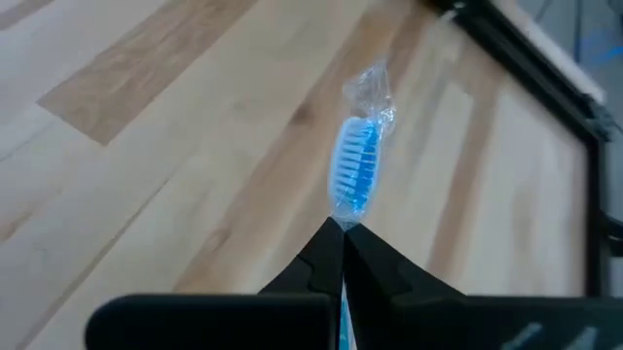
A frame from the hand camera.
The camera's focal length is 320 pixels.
Looking at this photo, what's the depth of the surface at (44, 190)? Answer: 7.2 inches
Report the depth value at the surface at (575, 170). Answer: 17.8 inches
Quick one: depth of the toothbrush at (355, 177)? Answer: 4.0 inches
Is the camera closer to the surface at (453, 55) than to the surface at (25, 242)? Return a boolean. Answer: false
i need the depth for the surface at (72, 202) Answer: 7.3 inches
I want to know how far the surface at (25, 27) is from the camera. Answer: 8.0 inches
How much distance separates the camera from the surface at (36, 241)? Answer: 6.8 inches
I'm wondering how far the surface at (44, 190) is from the toothbrush at (355, 177). Answer: 7.4 inches
